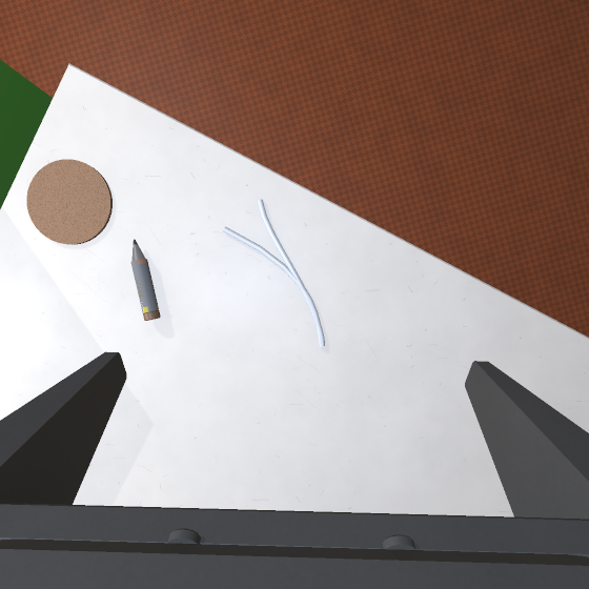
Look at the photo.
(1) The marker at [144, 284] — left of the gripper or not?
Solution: yes
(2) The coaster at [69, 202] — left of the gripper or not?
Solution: yes
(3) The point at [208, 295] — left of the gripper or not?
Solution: yes
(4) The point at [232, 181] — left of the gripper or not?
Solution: yes
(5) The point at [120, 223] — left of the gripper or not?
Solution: yes
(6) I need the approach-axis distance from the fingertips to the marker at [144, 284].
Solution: about 24.3 cm
